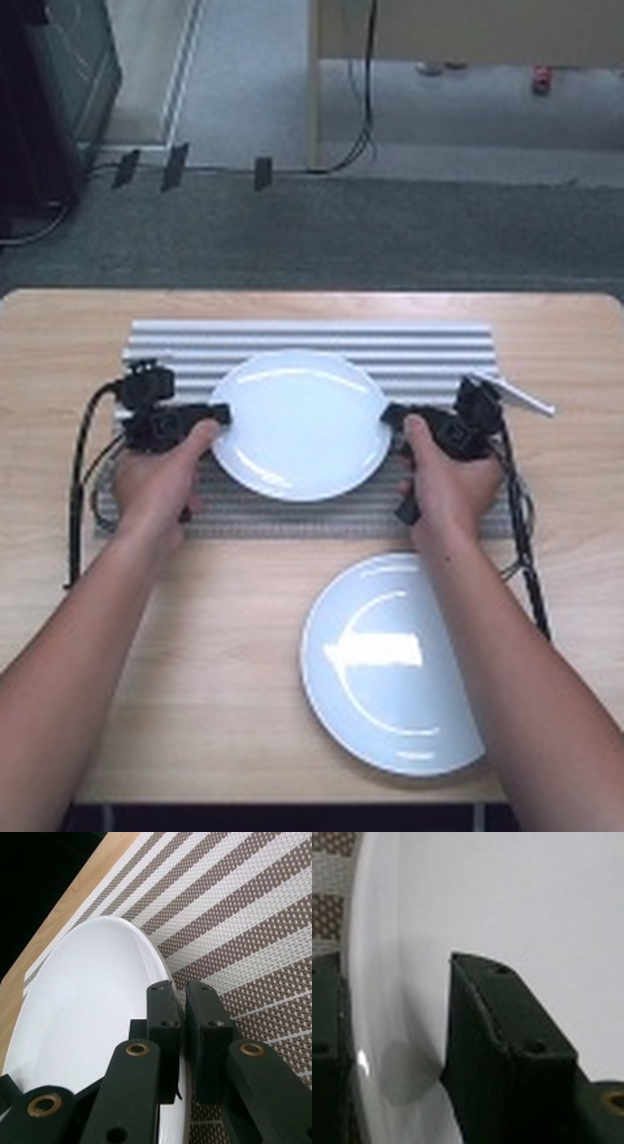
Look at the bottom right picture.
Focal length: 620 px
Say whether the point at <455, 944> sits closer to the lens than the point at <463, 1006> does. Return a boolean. False
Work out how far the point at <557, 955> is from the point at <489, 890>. About 29 mm.
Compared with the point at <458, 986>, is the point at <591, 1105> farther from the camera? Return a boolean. False
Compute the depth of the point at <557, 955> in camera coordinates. About 177 mm.
